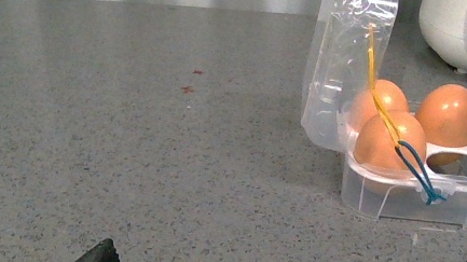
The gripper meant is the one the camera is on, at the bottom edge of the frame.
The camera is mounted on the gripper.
- distance, fingertips to the egg seen at column 390, row 96: 21 cm
